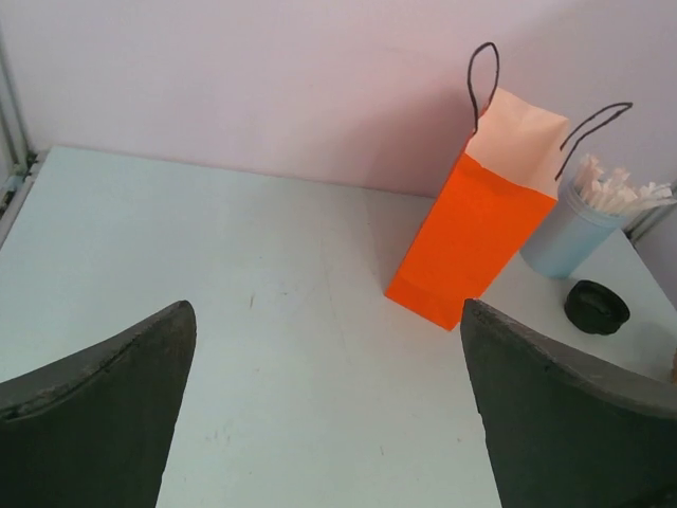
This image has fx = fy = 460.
What's the depth of the spot at (392,438) in this frame? Roughly is fine.
around 21 inches

How do the spot at (446,261) and the spot at (527,384) compare, which is closer to the camera?
the spot at (527,384)

does the spot at (322,250) exceed 40 inches in distance from the camera
no

Depth to the spot at (47,485), please. Roughly is fine.
around 3 inches

How far off is the spot at (211,386) from whoever took this picture? Roughly is fine.
around 21 inches

how far the spot at (47,485) from the spot at (446,261)
Roughly is fine.
around 22 inches

